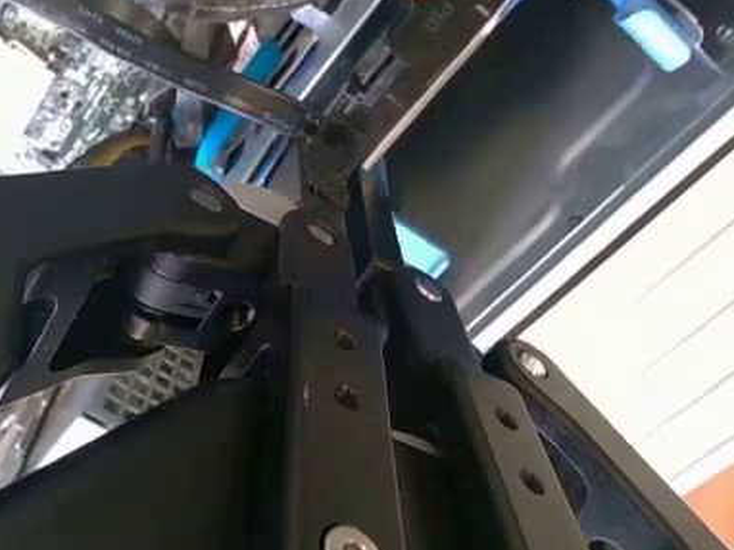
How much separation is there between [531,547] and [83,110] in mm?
282

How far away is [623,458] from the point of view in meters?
0.106

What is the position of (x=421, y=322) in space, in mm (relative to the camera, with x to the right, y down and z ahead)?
(8, 7, 115)

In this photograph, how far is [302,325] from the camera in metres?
0.091

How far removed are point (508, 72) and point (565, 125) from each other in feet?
0.161

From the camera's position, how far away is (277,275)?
107 mm

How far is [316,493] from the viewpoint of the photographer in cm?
7.0

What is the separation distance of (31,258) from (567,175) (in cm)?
15.4

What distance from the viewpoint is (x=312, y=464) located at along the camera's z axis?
0.073 metres

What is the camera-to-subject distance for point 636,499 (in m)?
0.100

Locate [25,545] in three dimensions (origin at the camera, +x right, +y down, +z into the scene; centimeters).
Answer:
(-2.7, 2.2, 6.0)

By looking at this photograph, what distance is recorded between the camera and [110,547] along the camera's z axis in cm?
6.3

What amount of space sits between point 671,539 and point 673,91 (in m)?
0.121

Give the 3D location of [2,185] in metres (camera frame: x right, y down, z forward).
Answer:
(-0.043, -0.011, 0.086)

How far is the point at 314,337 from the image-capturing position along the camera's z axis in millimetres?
90

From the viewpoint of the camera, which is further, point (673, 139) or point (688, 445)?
point (688, 445)

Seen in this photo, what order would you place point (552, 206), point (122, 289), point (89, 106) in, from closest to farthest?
1. point (122, 289)
2. point (552, 206)
3. point (89, 106)

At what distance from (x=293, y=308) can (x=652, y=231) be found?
0.319 m

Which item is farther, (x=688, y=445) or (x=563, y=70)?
(x=688, y=445)

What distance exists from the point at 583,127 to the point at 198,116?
0.107 m

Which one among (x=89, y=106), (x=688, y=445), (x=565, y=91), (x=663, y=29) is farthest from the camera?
(x=688, y=445)

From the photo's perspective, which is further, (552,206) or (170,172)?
(552,206)

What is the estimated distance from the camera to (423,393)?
10.3 cm
